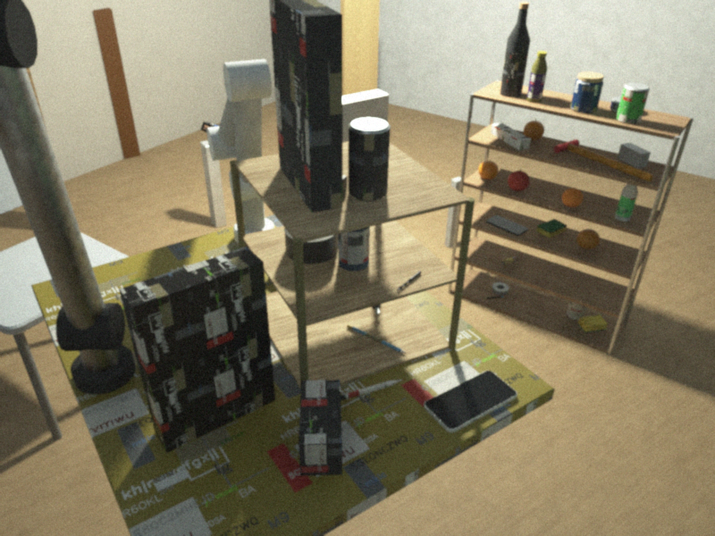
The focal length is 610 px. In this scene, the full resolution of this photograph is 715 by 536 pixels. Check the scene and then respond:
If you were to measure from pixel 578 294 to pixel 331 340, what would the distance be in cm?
142.4

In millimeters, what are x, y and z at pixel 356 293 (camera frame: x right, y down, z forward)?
(-2, 44, 1053)

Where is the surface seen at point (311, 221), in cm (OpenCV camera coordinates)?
(-7.1, -7.3, 94.1)

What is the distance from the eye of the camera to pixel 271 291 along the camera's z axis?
1.34 m

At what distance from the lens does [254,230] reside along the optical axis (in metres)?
1.49

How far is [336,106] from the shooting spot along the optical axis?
88.5 cm

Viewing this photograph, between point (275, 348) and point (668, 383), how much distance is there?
162.4 cm

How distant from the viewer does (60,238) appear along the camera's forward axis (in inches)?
35.32

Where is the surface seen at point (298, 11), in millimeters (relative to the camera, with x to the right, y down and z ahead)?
(-82, -352, 832)

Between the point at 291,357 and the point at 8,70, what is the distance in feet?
2.14

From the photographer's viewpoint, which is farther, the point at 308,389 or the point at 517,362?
the point at 517,362

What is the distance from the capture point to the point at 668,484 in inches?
71.09

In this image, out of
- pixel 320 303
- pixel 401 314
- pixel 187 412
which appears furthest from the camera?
pixel 401 314

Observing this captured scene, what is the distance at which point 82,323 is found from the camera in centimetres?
100.2

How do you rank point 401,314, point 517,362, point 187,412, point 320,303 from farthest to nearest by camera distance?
1. point 401,314
2. point 517,362
3. point 320,303
4. point 187,412

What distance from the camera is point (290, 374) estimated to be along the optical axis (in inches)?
44.03

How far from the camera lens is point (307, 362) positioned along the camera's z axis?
1019 millimetres

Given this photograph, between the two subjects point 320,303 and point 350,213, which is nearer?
point 350,213

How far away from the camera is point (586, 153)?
2.09 m

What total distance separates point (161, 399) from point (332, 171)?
1.411 feet

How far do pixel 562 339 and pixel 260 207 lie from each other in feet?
4.70

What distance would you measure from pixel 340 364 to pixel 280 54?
55.4 centimetres
